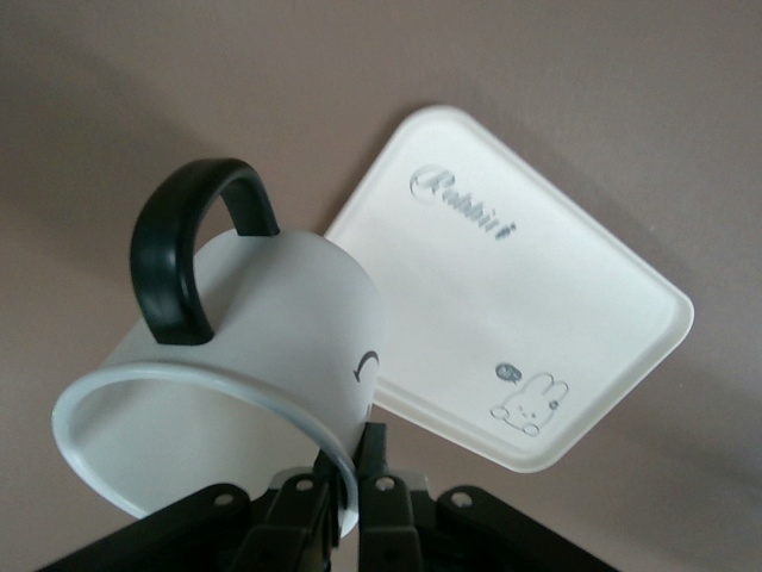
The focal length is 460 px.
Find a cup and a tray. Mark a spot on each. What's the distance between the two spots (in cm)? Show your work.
Cup: at (269, 344), depth: about 14.0 cm
Tray: at (511, 299), depth: about 37.0 cm
Offset in the image plane: about 13.7 cm
Depth offset = 37.0 - 14.0 = 23.0 cm
Straight-line distance = sqrt(offset in the image plane^2 + depth offset^2) = sqrt(13.7^2 + 23.0^2) = 26.8 cm
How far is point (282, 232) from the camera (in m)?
0.177
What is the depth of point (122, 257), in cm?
32.3
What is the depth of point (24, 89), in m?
0.273
